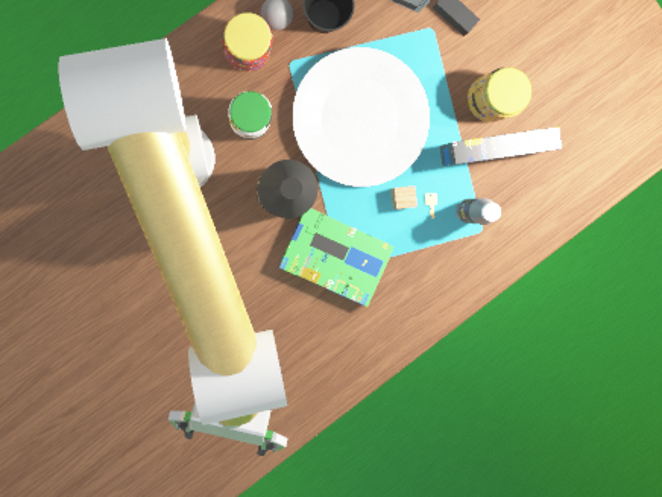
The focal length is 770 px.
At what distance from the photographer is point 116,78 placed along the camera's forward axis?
2.396ft

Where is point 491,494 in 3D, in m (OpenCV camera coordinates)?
(0.449, 0.686, 2.192)

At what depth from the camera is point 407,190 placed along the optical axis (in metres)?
1.357

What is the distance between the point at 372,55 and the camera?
135.3cm

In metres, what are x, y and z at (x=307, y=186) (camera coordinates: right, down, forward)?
(-0.034, -0.091, 1.109)

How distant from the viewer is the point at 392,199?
4.547 ft

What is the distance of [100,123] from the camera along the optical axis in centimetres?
74.1

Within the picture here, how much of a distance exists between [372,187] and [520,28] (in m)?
0.403

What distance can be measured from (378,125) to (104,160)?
0.487 m

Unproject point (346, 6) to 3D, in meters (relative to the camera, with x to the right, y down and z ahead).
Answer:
(0.028, -0.418, 1.314)

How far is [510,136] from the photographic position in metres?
1.321

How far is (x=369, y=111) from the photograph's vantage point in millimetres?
1374

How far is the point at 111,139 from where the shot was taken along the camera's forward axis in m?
0.762

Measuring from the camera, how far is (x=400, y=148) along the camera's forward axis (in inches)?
54.27
